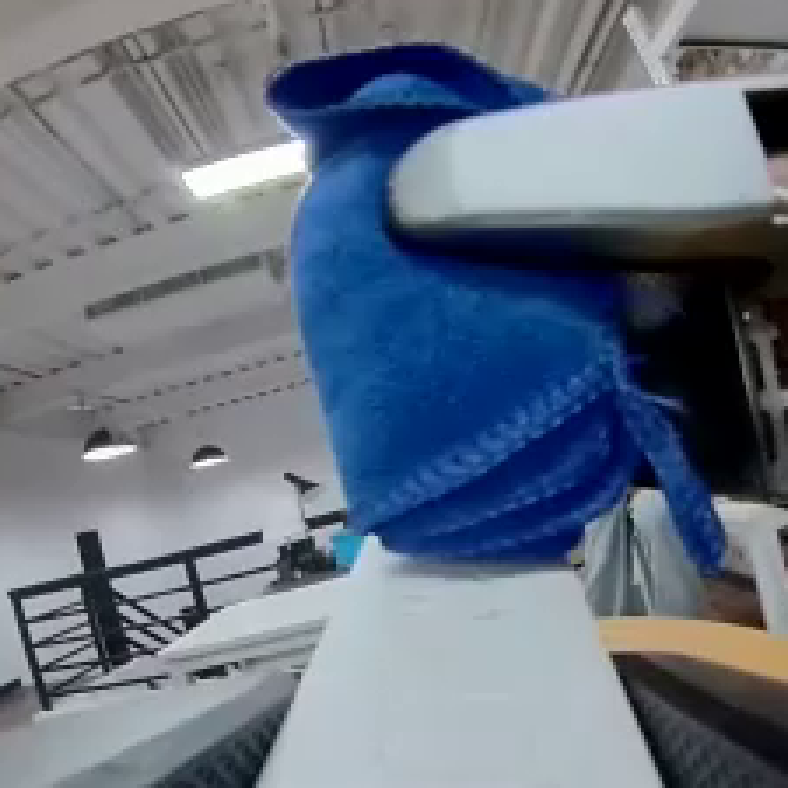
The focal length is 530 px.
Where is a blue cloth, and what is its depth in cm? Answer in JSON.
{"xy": [492, 422], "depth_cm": 9.4}
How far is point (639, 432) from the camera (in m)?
0.092
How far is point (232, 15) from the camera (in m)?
1.675
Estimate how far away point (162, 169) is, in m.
2.407
